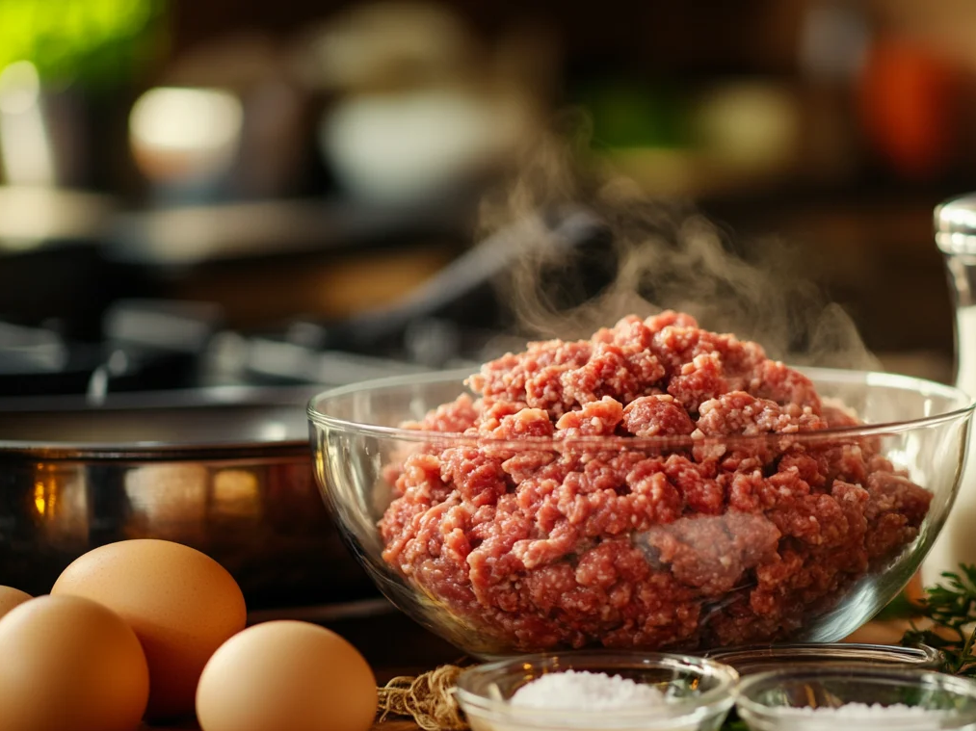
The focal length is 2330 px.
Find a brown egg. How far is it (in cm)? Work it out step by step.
Pixel: (163, 610)
Endpoints: (109, 545), (204, 662)
Apparent span = √((204 - 109)² + (662 - 545)²) = 151 px
Physical span ≈ 4.6 cm
Depth = focal length · physical span / apparent span = 2330 · 4.6 / 151 = 71.0 cm
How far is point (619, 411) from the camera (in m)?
0.721
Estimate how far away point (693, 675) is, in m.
0.675
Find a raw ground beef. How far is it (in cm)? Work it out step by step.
Pixel: (644, 494)
Endpoints: (391, 502), (927, 490)
Apparent span = √((927 - 391)² + (502 - 490)²) = 536 px
Physical span ≈ 16.4 cm
Depth = focal length · physical span / apparent span = 2330 · 16.4 / 536 = 71.3 cm
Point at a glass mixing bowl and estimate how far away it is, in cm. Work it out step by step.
Pixel: (640, 519)
Endpoints: (334, 519), (945, 513)
Apparent span = √((945 - 334)² + (519 - 513)²) = 611 px
Physical span ≈ 18.7 cm
Depth = focal length · physical span / apparent span = 2330 · 18.7 / 611 = 71.3 cm
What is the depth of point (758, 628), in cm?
72.0
